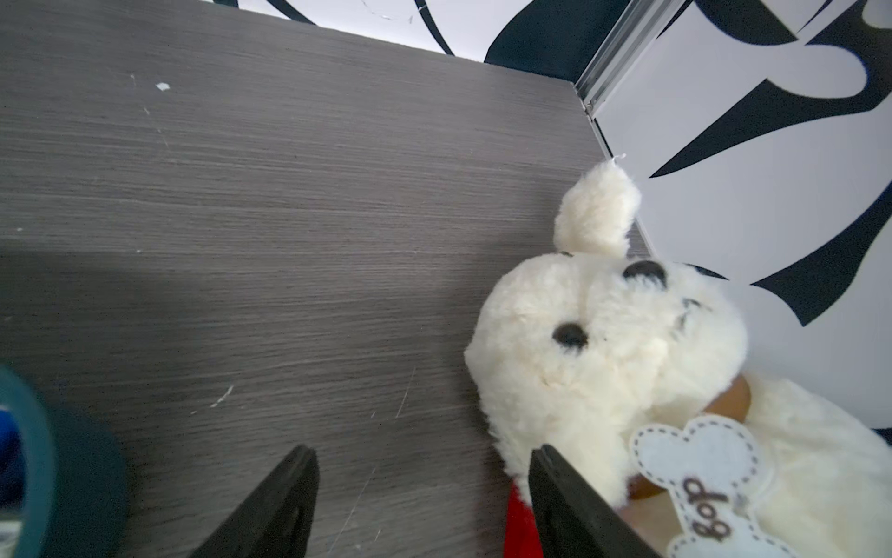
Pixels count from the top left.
What's the horizontal offset of the cream plush dog @ (607, 347) from the tool tip in this view, in inches?
Answer: Right 2.9 inches.
Would moving the gripper 4.1 inches in its pointing direction leave it still before the cream plush dog @ (607, 347)? Write 1 for yes and 0 for no.
Answer: 0
